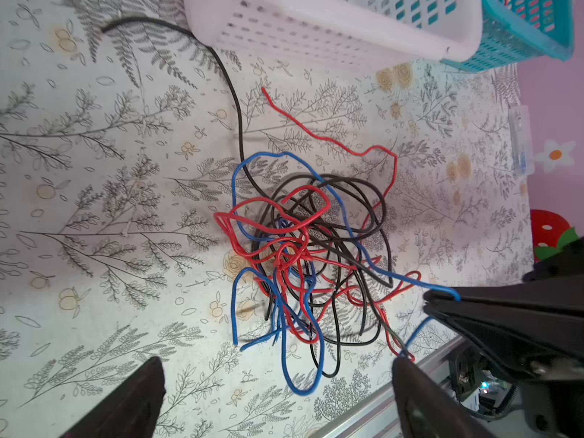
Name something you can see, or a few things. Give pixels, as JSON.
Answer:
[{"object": "cables", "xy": [303, 250]}]

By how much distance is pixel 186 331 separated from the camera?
19.0cm

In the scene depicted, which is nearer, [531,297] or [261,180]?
[531,297]

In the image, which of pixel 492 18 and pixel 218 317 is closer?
pixel 218 317

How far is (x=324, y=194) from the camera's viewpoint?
250 millimetres

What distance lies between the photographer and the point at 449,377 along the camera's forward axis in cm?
37.1

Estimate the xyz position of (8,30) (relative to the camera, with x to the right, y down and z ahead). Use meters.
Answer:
(-0.175, -0.109, 0.147)

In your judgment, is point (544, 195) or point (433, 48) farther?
point (544, 195)

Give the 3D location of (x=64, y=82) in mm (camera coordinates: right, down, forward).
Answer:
(-152, -85, 160)

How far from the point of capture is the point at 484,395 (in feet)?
1.373

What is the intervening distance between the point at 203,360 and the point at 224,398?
0.127ft

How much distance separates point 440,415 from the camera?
0.066 m

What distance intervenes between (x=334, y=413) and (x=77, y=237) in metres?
0.286

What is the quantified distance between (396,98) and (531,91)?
0.461 meters

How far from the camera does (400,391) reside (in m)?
0.087

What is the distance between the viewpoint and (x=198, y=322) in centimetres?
19.5

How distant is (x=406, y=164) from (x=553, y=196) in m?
0.465

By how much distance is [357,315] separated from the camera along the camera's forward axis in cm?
28.4
